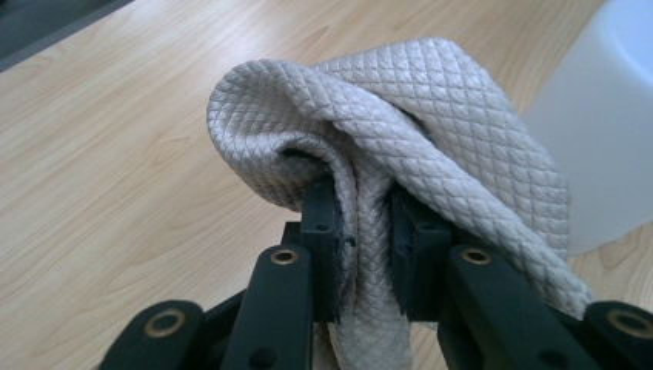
the depth at pixel column 170, row 174? Roughly is fine. Tell me briefly.
24 cm or so.
the depth at the quilted grey cloth at column 401, row 145? Roughly is fine. Tell me briefly.
8 cm or so.
the depth at pixel column 581, row 76? Roughly is fine. Tell me briefly.
14 cm or so.
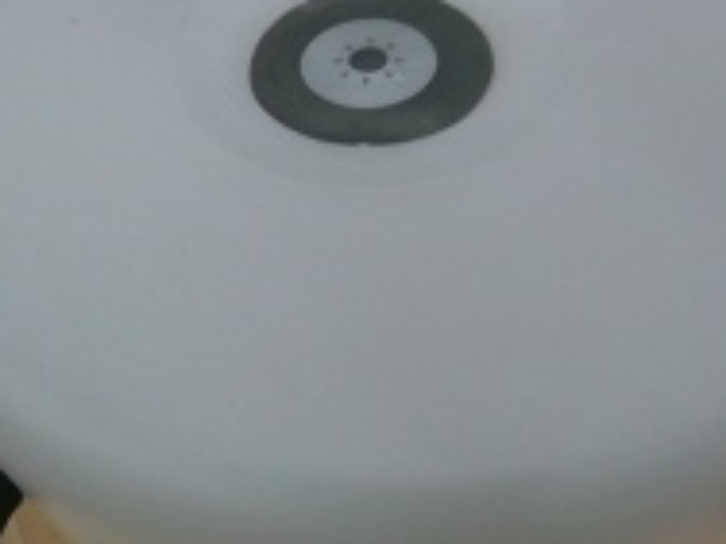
the depth at the cylinder at column 411, row 299? Roughly is fine. Tell me briefly.
5 cm or so.
the depth at pixel column 90, row 86? Roughly is fine. Tell me briefly.
7 cm or so.
the depth at pixel column 330, row 28? Roughly is fine. Tell me briefly.
7 cm or so.
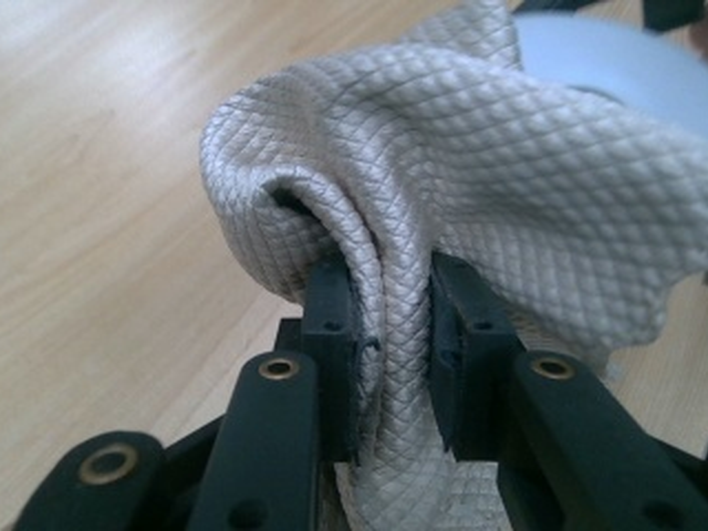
the depth at the beige quilted cloth at column 445, row 186? Roughly is fine. Tell me briefly.
9 cm or so.
the depth at pixel column 439, row 184? Roughly is fine. Tell me briefly.
9 cm or so.
the depth at the cup at column 647, row 76? Roughly is fine. Tell me briefly.
12 cm or so.
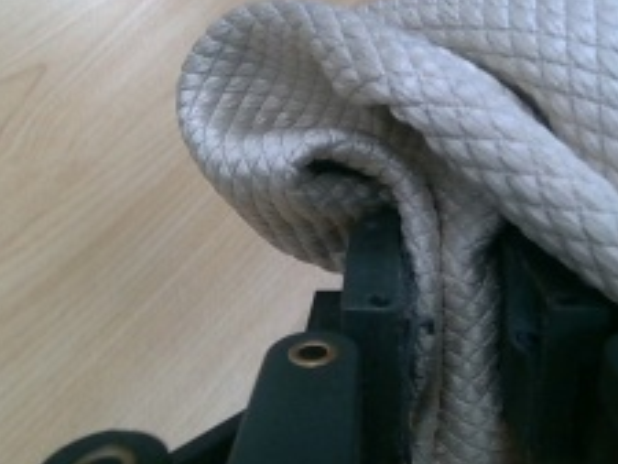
the depth at the quilted off-white cloth at column 465, row 130? Roughly is fine. Tell me briefly.
8 cm or so.
the depth at pixel column 339, row 45? Roughly is fine. Tell me briefly.
8 cm or so.
the depth at pixel column 276, row 237? Roughly is fine. Tell me briefly.
11 cm or so.
